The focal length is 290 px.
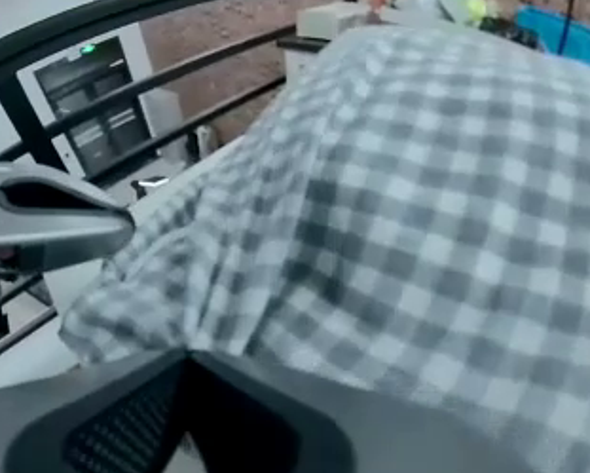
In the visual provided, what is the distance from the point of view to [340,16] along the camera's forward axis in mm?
722

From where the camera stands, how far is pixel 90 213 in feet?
0.458

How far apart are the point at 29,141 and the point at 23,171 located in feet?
1.713

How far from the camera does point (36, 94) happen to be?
11.930 ft

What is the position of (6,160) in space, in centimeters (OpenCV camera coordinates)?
(-62.1, -16.7, 40.3)

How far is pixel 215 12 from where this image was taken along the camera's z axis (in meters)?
3.414

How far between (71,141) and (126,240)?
655.1 centimetres

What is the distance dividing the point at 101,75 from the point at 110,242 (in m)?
6.842

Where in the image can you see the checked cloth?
[490,215]

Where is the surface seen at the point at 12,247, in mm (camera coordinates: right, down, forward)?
(-144, 9, 101)

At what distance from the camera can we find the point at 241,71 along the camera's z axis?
3867mm

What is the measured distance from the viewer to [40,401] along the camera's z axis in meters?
0.048

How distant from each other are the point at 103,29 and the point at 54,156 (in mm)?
327

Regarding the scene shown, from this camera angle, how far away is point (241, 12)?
319.1cm

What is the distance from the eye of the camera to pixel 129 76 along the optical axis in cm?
516.8
